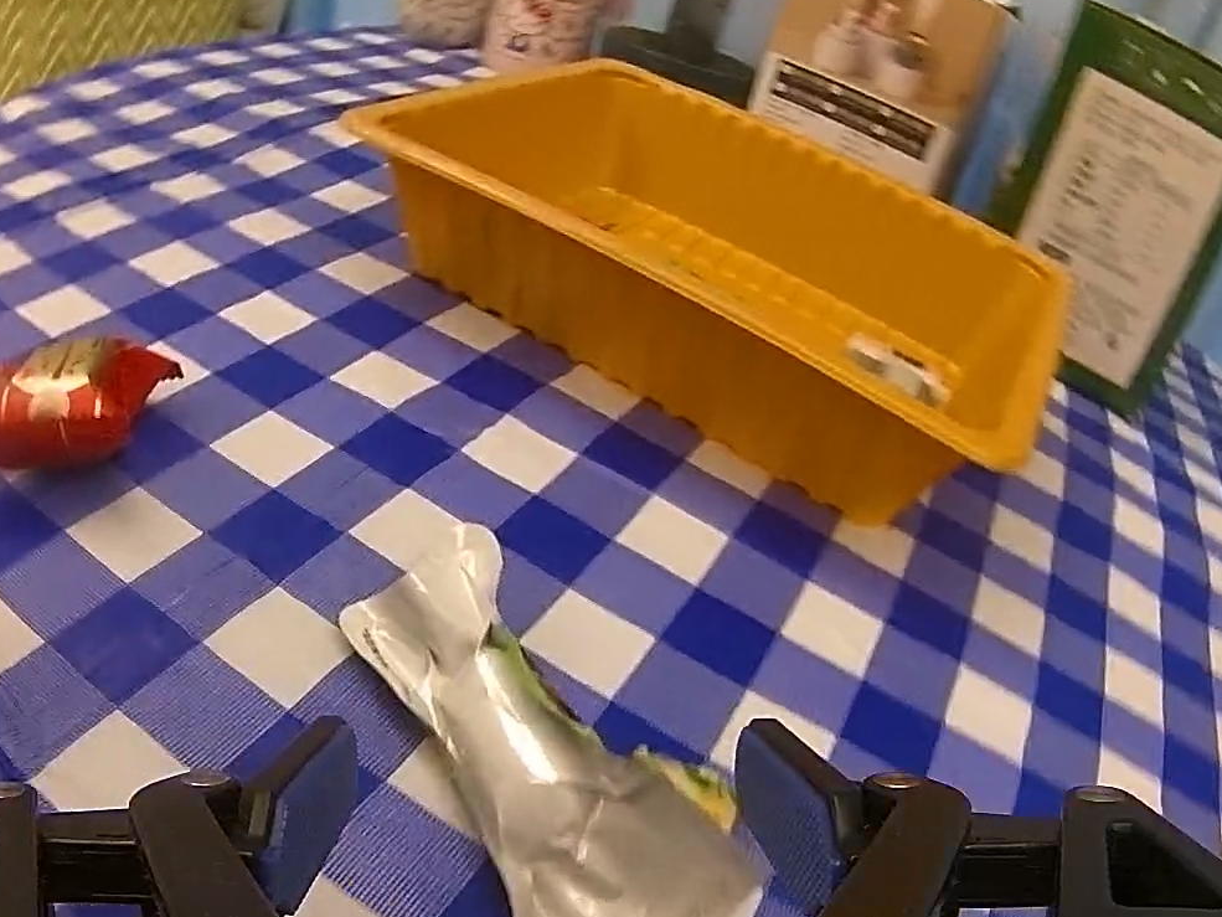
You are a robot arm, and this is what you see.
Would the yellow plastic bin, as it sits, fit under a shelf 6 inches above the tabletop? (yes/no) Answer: Yes.
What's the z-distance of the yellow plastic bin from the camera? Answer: 14.8 inches, roughly.
